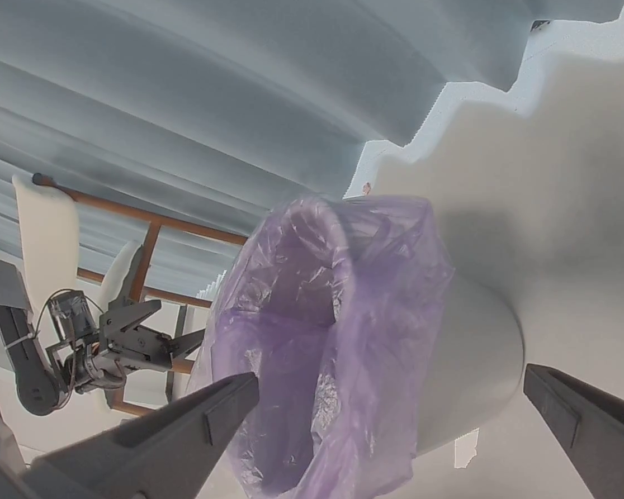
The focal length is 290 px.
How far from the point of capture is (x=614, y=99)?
177 millimetres

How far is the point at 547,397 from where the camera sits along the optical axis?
6.4cm

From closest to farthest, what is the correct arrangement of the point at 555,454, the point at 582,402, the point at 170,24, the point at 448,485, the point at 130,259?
the point at 582,402 → the point at 555,454 → the point at 448,485 → the point at 170,24 → the point at 130,259

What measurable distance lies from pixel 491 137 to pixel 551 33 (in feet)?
0.664

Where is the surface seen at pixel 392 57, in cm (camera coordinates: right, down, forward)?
(11.0, -29.9, 38.7)

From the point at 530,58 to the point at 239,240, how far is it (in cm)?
82.4

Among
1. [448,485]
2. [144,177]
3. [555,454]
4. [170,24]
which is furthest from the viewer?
[144,177]

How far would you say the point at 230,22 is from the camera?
32.9cm

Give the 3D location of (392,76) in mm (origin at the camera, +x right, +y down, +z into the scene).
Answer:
(115, -275, 404)

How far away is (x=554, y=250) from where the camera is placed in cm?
23.3

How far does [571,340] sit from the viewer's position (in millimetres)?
198

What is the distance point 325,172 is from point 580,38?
50.9 cm

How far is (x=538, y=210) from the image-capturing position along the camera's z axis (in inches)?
10.12

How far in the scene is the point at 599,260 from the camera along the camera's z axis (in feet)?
0.612

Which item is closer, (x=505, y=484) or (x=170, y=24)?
(x=505, y=484)

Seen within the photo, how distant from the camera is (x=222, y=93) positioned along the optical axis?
495 mm

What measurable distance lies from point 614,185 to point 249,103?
571mm

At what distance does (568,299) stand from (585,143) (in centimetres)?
17.5

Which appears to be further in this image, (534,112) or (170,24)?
(170,24)

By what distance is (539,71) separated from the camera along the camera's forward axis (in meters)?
0.272

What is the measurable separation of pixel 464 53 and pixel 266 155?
15.35 inches

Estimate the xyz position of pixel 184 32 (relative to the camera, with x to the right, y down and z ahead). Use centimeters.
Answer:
(-24.1, -35.7, 42.5)

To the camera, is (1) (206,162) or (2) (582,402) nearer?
(2) (582,402)
